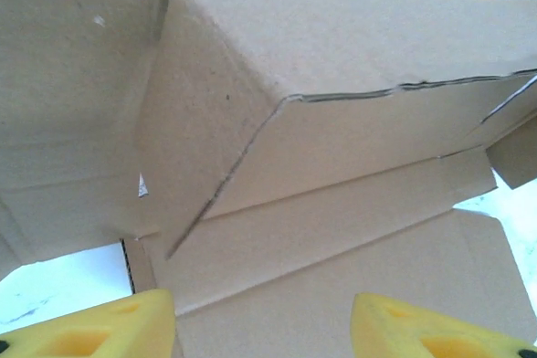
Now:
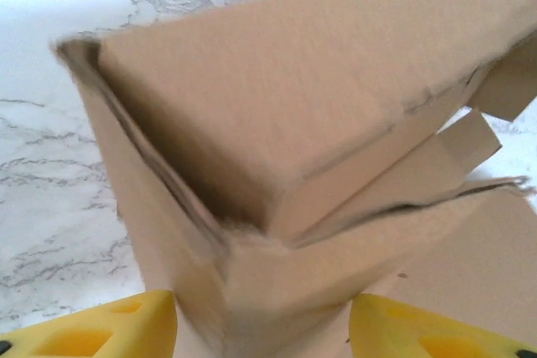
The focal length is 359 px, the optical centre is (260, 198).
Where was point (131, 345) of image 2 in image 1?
on the gripper
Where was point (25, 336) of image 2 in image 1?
on the gripper
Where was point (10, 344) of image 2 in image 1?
on the gripper
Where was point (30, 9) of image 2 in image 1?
out of view
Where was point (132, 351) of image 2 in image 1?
on the gripper
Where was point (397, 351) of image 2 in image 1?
on the gripper
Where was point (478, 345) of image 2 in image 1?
on the gripper
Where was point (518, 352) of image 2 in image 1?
on the gripper
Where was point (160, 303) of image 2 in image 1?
on the gripper
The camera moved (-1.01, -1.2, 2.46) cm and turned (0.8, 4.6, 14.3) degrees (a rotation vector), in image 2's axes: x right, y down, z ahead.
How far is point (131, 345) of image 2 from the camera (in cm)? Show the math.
In image 1: it moves with the camera, so can't triangulate
Depth by eye ≈ 6.6 cm
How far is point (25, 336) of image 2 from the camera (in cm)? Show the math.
In image 1: it moves with the camera, so can't triangulate
Depth by eye ≈ 6.7 cm
